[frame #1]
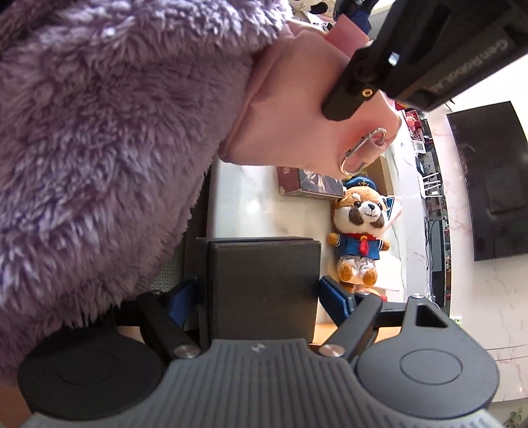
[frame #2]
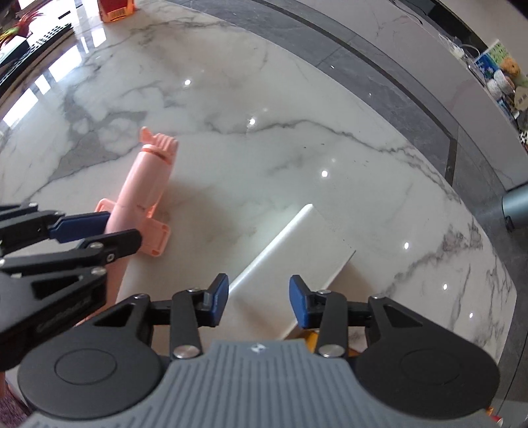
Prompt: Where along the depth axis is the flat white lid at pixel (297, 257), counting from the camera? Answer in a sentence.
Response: The camera's distance to the flat white lid at pixel (297, 257) comes out to 7.3 in.

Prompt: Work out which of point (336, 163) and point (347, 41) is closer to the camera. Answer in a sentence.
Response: Between point (336, 163) and point (347, 41), the one that comes first in depth is point (336, 163).

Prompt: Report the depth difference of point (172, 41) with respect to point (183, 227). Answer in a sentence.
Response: Relative to the camera, point (172, 41) is deeper than point (183, 227) by 2.0 in.

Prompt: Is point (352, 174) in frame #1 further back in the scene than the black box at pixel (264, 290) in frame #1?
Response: Yes

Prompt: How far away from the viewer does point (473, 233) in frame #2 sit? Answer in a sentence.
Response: Measured from the camera, point (473, 233) in frame #2 is 11.1 in away.

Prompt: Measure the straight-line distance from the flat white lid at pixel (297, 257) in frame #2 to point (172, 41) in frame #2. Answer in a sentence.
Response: From the flat white lid at pixel (297, 257) in frame #2 to point (172, 41) in frame #2 it is 12.5 in.

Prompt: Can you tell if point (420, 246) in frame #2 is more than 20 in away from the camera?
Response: No

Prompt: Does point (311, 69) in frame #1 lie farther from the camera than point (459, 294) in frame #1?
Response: No

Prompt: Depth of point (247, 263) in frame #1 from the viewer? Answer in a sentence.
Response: In camera coordinates, point (247, 263) in frame #1 has a depth of 4.4 in.

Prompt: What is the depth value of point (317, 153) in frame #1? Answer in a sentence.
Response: From the lens, point (317, 153) in frame #1 is about 5.7 in away.

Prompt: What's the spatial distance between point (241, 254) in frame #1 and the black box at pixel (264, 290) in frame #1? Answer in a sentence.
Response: Taking depth into account, point (241, 254) in frame #1 and the black box at pixel (264, 290) in frame #1 are 0.8 in apart.

